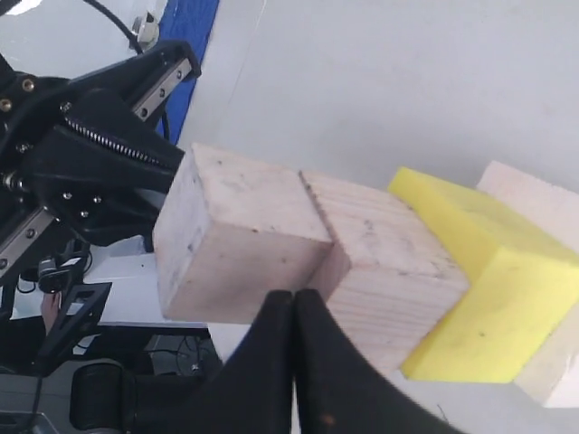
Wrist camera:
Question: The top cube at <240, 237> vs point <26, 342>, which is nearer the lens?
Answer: The top cube at <240, 237>, it seems.

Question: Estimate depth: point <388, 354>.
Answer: Roughly 15.8 cm from the viewpoint.

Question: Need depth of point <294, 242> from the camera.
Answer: The depth is 13.0 cm.

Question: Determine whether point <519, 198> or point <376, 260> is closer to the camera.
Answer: Point <376, 260> sits closer.

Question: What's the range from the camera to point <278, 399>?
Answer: 7.0 cm from the camera.

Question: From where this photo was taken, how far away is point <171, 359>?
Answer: The camera is 195.7 cm from point <171, 359>.

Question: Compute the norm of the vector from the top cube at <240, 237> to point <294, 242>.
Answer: Just about 1.7 cm.

